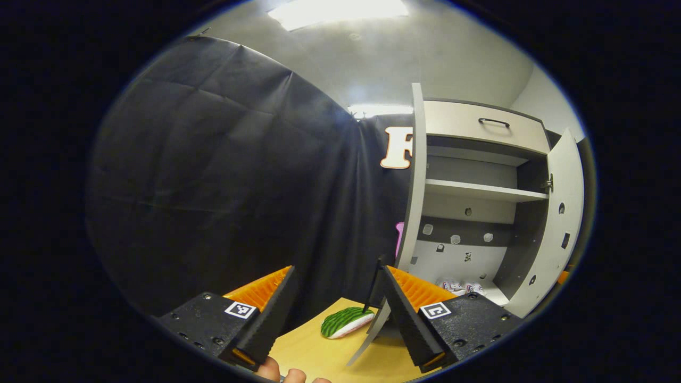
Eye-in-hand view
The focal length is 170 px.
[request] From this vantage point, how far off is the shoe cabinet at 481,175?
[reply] 54 centimeters
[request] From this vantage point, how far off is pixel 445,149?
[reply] 51 centimeters
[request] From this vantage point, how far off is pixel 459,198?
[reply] 58 centimeters
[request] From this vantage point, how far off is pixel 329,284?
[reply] 88 centimeters
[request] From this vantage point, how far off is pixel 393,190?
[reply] 110 centimeters
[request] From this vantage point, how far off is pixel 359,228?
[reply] 110 centimeters
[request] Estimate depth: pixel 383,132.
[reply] 115 centimeters
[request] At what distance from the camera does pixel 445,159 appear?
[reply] 61 centimeters
